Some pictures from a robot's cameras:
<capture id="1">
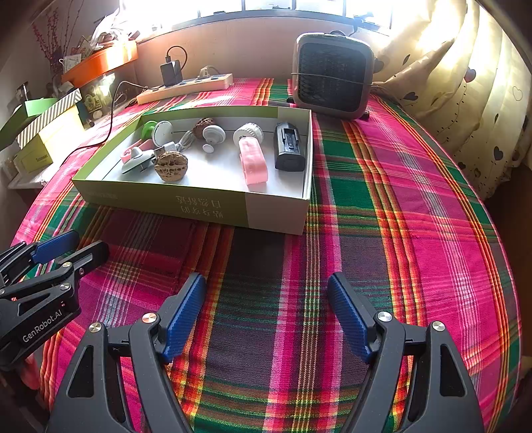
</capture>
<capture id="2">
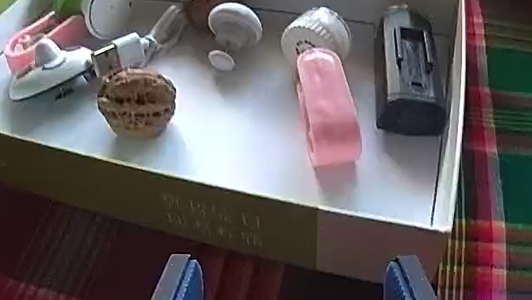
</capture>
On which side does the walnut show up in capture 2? left
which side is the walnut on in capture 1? left
